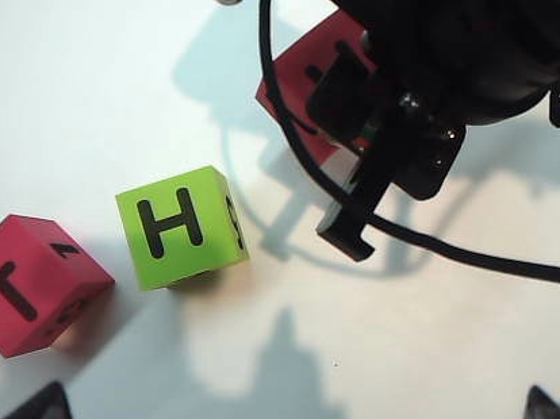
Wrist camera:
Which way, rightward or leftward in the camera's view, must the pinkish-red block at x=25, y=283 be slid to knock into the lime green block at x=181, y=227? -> rightward
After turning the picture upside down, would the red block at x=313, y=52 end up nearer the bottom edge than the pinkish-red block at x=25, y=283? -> yes
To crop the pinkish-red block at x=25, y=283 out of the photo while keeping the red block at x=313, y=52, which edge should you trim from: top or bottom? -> bottom
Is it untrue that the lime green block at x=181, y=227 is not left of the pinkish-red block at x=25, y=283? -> no
